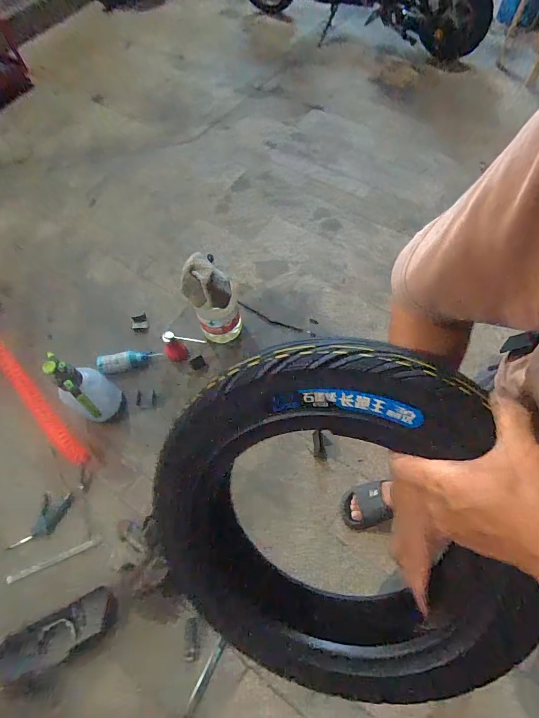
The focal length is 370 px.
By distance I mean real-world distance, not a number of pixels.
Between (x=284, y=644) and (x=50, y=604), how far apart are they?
94.8 centimetres

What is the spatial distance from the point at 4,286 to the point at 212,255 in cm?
90.7

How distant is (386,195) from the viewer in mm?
1638

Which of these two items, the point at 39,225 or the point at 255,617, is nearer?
the point at 255,617

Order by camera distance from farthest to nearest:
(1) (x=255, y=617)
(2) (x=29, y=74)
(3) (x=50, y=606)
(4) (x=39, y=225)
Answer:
(2) (x=29, y=74) → (4) (x=39, y=225) → (3) (x=50, y=606) → (1) (x=255, y=617)

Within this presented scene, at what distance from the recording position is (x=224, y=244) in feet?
5.03

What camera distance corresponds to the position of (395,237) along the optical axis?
138.8 cm

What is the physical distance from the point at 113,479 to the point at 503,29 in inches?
113.66

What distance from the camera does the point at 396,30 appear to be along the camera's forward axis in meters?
1.79

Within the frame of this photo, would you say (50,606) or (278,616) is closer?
(278,616)

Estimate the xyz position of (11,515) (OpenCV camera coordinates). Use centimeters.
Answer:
(-76.9, 46.7, 109.4)

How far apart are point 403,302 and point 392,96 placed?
1.96 m

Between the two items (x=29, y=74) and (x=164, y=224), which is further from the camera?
(x=29, y=74)

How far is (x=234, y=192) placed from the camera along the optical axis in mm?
1575

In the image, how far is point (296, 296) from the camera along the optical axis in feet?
4.66

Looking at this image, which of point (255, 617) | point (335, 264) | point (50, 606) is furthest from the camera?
point (335, 264)

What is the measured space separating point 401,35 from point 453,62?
0.47 meters

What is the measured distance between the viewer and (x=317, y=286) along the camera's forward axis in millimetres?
1429

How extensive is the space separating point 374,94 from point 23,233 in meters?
1.72

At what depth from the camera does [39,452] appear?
3.838 feet

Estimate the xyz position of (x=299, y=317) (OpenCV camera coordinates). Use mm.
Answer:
(115, -156, 1387)

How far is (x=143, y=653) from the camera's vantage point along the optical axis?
98.2cm

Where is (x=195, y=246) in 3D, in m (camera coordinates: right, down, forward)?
(-0.307, -0.468, 1.525)
